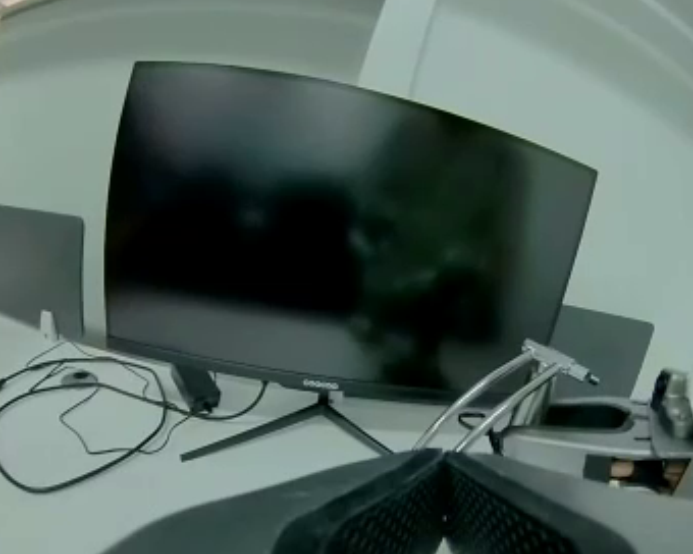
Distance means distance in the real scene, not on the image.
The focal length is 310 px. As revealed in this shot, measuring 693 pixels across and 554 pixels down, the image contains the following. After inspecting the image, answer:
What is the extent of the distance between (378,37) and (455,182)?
15.59 inches

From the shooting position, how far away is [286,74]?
1.051 feet

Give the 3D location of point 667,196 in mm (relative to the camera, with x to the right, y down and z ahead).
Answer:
(766, -231, 485)

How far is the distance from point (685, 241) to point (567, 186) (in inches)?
24.16

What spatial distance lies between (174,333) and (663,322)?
3.417ft

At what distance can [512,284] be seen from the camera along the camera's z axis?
0.345m

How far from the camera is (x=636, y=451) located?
106 mm

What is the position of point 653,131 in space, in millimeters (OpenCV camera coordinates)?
(705, -392, 472)

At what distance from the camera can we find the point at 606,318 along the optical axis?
0.460 metres

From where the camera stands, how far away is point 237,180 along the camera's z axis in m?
0.344

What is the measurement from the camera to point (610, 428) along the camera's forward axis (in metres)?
0.148

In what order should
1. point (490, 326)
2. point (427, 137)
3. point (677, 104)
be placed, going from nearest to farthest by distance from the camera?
point (427, 137)
point (490, 326)
point (677, 104)

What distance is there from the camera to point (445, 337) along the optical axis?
0.364 m

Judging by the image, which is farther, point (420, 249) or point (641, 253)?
point (641, 253)

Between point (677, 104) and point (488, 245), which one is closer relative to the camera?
point (488, 245)

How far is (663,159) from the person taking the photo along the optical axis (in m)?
0.476

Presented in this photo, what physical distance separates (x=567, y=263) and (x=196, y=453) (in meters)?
0.542

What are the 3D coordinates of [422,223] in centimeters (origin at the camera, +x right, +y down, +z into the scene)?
(8.4, -6.2, 33.9)

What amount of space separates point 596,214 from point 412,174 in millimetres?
497

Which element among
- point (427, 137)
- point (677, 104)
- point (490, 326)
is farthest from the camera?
point (677, 104)

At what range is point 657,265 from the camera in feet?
1.666

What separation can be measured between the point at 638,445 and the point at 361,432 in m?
0.367
